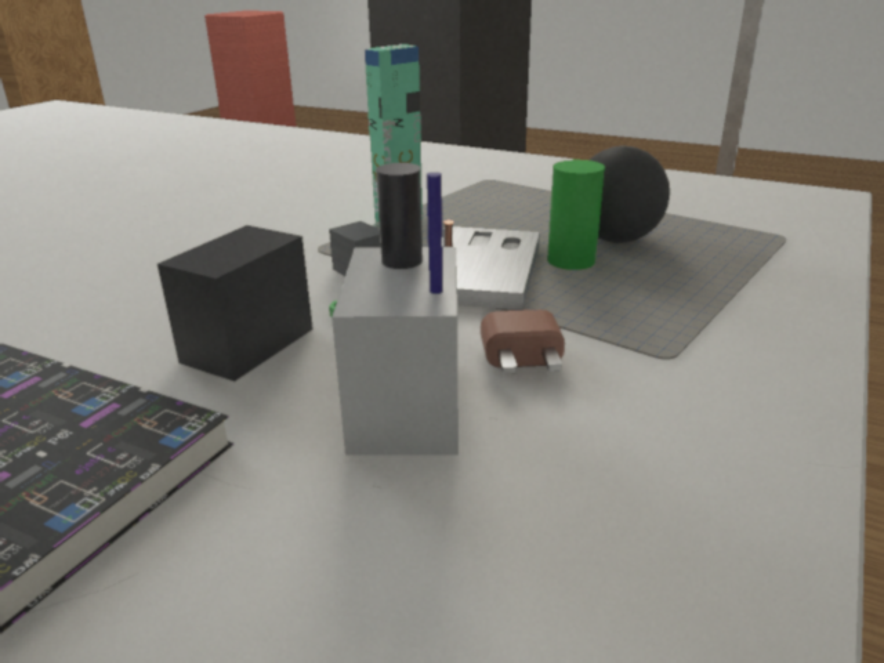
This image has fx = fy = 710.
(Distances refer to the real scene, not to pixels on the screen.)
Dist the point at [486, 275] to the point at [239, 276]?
15.5 cm
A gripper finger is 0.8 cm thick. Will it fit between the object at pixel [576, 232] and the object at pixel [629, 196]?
no
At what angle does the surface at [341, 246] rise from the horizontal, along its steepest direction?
90 degrees
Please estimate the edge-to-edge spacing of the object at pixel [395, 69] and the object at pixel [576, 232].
12.0 cm
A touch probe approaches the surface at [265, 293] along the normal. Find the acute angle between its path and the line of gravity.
90 degrees
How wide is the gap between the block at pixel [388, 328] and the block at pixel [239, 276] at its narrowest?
4.9 cm
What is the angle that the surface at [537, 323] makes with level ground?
1 degree
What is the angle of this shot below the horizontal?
28 degrees
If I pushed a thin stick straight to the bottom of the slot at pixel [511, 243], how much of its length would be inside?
0.4 cm
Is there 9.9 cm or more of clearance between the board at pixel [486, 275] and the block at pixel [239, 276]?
no
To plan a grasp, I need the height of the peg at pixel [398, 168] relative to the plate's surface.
4.2 cm
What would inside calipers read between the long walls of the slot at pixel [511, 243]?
1.3 cm
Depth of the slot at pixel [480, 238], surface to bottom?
0.4 cm
